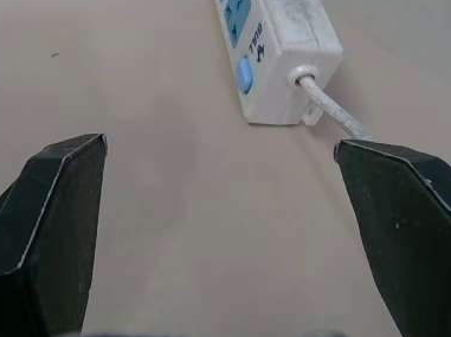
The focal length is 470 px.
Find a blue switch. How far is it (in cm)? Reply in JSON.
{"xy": [243, 75], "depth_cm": 23.6}
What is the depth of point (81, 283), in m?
0.079
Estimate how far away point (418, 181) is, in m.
0.072
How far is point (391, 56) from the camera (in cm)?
30.3
